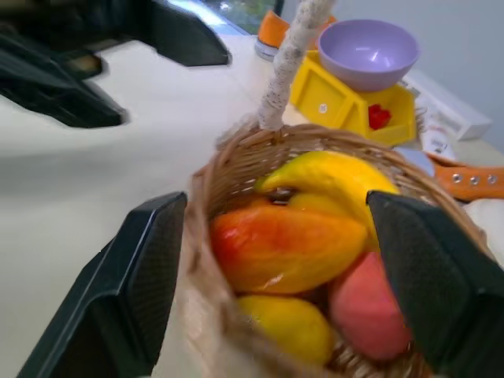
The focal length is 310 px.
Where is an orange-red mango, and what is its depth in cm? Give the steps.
Pixel: (282, 245)
Opposite edges: (286, 295), (291, 206)
Span in the image = √((291 - 286)² + (295 - 206)²) = 89 px
Real span ≈ 5.5 cm
Depth = focal length · real span / span in the image = 310 · 5.5 / 89 = 19.2 cm
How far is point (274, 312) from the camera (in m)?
0.180
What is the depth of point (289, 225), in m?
0.185
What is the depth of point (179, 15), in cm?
16.8
